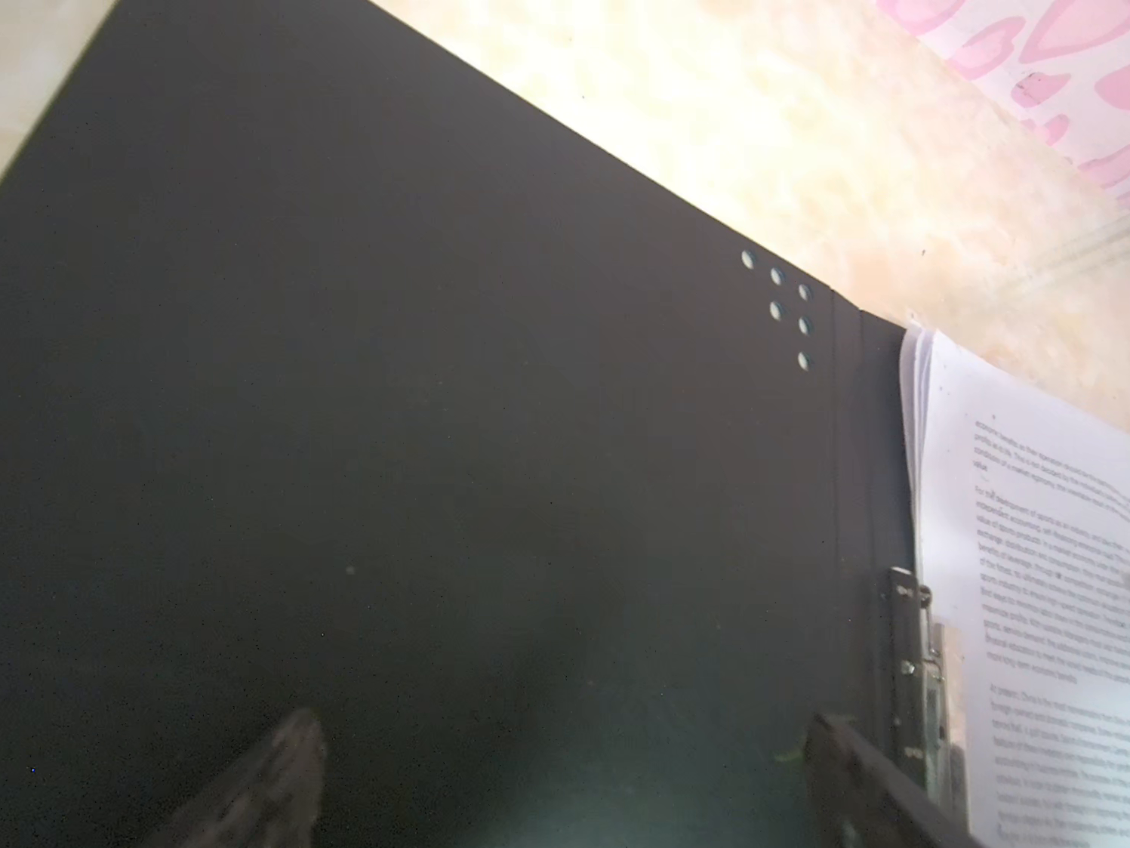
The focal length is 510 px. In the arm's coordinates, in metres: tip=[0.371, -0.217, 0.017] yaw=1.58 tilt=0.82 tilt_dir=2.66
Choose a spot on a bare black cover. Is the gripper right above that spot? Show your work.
Bare black cover: pixel (400, 431)
Spot straight below the gripper: (509, 717)
Offset right in the picture ≈ -0.027 m
Offset up in the picture ≈ 0.059 m
Picture right, in the arm's axes = (cos(yaw), sin(yaw)) = (cos(1.58), sin(1.58)) = (-0.009, 1.000)
Picture up, in the arm's axes = (-sin(yaw), cos(yaw)) = (-1.000, -0.009)
Move = offset right * picture right + offset up * picture up = -0.027 * (-0.009, 1.000) + 0.059 * (-1.000, -0.009) = (-0.059, -0.028) m
New position = tip + move = (0.371, -0.217) + (-0.059, -0.028) = (0.312, -0.245) m
Distance to move = sqrt((-0.059)^2 + (-0.028)^2) = 0.065 m
Lined up (within 0.02 m)? 0.065 >= 0.02, so no
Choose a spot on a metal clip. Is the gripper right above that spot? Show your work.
Metal clip: pixel (909, 667)
Spot straight below the gripper: (509, 717)
Offset right in the picture ≈ 0.147 m
Offset up in the picture ≈ 0.000 m
Picture right, in the arm's axes = (cos(yaw), sin(yaw)) = (cos(1.58), sin(1.58)) = (-0.009, 1.000)
Picture up, in the arm's axes = (-sin(yaw), cos(yaw)) = (-1.000, -0.009)
Move = offset right * picture right + offset up * picture up = 0.147 * (-0.009, 1.000) + 0.000 * (-1.000, -0.009) = (-0.001, 0.147) m
New position = tip + move = (0.371, -0.217) + (-0.001, 0.147) = (0.370, -0.070) m
Distance to move = sqrt((-0.001)^2 + 0.147^2) = 0.147 m
Lined up (within 0.02 m)? 0.147 >= 0.02, so no
